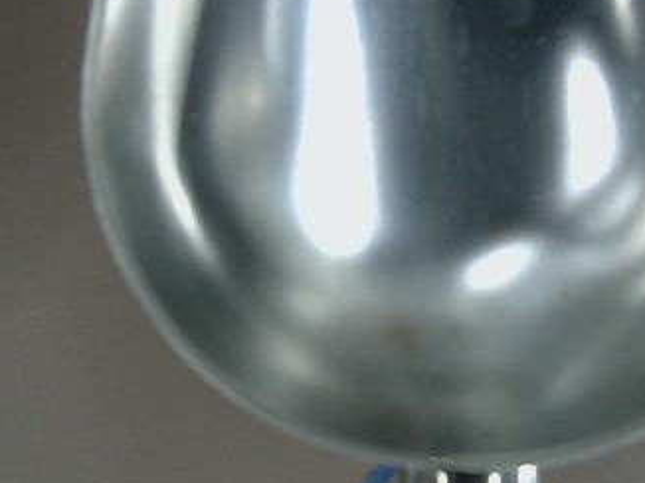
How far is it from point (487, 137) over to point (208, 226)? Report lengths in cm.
about 4.6 centimetres
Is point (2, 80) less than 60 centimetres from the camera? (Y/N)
Y
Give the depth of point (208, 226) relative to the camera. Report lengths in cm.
about 14.6 centimetres
